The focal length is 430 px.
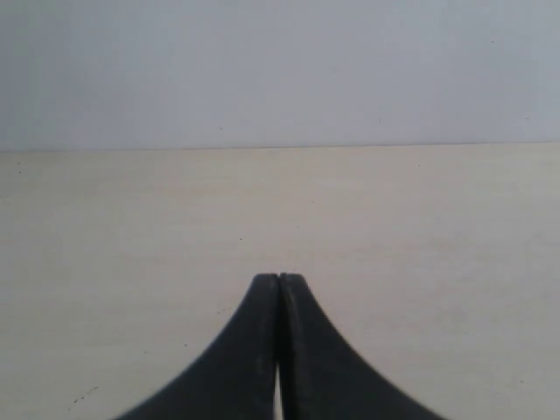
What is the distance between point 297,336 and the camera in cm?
8.4

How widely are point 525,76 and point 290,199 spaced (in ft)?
1.42

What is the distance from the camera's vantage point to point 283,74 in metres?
0.64

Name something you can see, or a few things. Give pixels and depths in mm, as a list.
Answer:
- table (131, 219): 510 mm

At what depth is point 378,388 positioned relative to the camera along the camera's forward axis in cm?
6.7

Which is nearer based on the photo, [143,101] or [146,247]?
[146,247]

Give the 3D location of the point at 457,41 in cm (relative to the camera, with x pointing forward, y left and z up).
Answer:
(64.0, -26.3, 21.9)

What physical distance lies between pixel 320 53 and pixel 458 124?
0.26 metres

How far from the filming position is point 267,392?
65 mm

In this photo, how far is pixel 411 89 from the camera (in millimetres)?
673

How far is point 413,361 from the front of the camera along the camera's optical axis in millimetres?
339

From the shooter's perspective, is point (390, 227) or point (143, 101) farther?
point (143, 101)

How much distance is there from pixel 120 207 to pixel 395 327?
0.35 metres

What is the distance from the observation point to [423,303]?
39.5 centimetres

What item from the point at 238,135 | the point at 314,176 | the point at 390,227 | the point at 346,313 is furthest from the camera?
the point at 238,135

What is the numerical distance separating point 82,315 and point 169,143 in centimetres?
35.6

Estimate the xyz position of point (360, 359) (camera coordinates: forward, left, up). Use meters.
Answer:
(0.077, -0.015, -0.030)

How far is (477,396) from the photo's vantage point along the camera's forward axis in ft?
1.03
